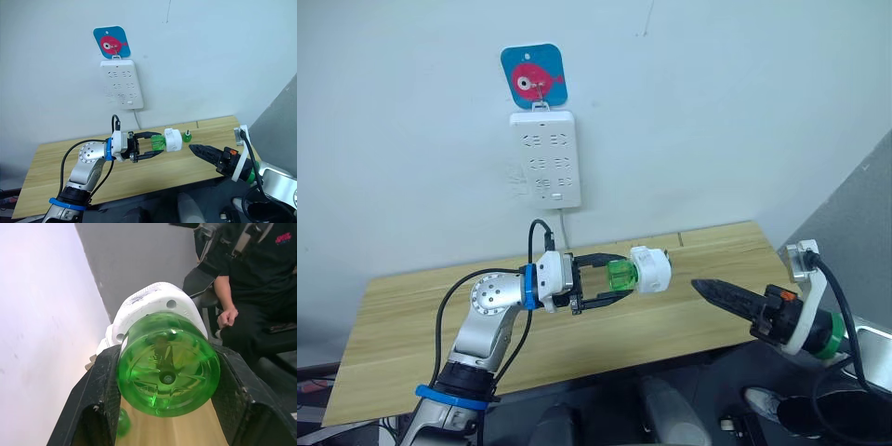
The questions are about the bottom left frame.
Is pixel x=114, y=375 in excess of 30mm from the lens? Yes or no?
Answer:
yes
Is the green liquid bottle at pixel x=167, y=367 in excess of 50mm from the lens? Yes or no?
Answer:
yes
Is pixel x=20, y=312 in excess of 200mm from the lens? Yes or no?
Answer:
yes
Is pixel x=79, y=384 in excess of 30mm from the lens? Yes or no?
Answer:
yes
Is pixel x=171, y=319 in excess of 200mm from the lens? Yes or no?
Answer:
no
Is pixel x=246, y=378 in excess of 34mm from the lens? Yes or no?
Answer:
yes
